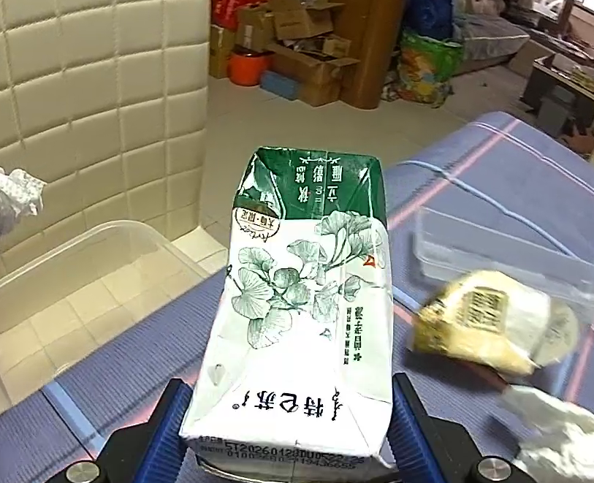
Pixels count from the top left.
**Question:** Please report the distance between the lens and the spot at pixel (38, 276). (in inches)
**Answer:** 16.5 inches

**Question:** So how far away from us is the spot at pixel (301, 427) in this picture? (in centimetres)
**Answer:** 9.9 centimetres

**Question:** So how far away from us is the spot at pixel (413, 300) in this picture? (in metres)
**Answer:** 0.254 metres

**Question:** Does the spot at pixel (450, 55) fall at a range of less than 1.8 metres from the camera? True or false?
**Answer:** false

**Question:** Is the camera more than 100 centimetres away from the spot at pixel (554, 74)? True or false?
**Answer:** true

